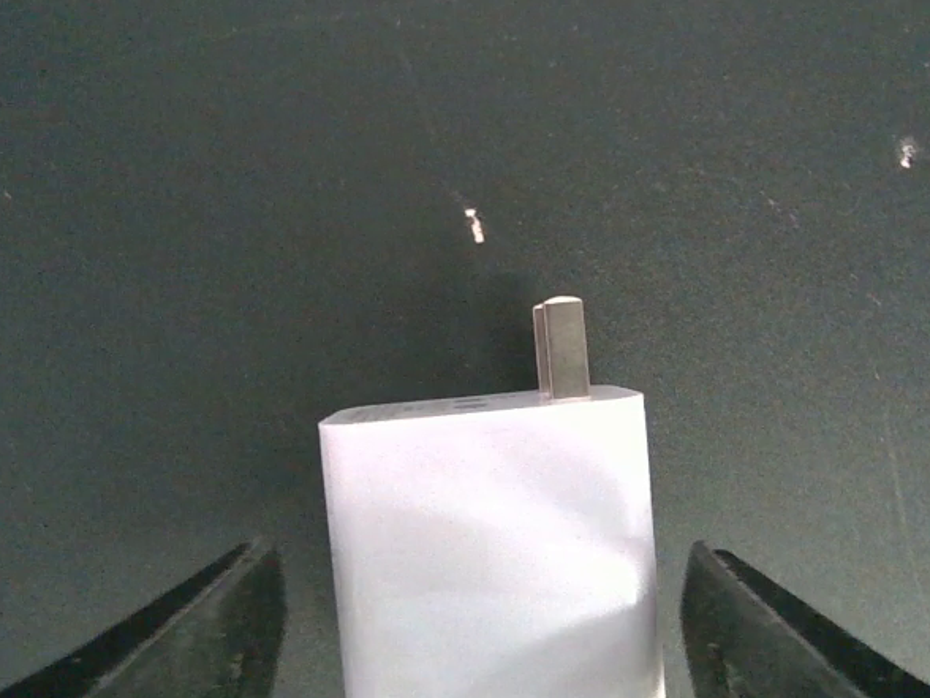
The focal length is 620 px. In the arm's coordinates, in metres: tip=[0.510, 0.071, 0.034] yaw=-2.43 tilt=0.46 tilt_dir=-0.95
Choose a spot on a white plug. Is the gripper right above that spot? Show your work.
White plug: at (491, 531)
Going straight down, the gripper lands at: (484, 580)
Error right in the image ≈ 0.001 m
Error up in the image ≈ 0.009 m
Image right, in the arm's axes = (cos(yaw), sin(yaw)) = (cos(-2.43), sin(-2.43)) = (-0.757, -0.653)
Image up, in the arm's axes = (-sin(yaw), cos(yaw)) = (0.653, -0.757)
Move = error right × image right + error up × image up = 0.001 × (-0.757, -0.653) + 0.009 × (0.653, -0.757) = (0.005, -0.007) m
New position = tip + move = (0.510, 0.071) + (0.005, -0.007) = (0.515, 0.064) m
Distance to move = √(0.005² + (-0.007)²) = 0.009 m
Lined up (within 0.02 m)? 0.009 < 0.02, so yes
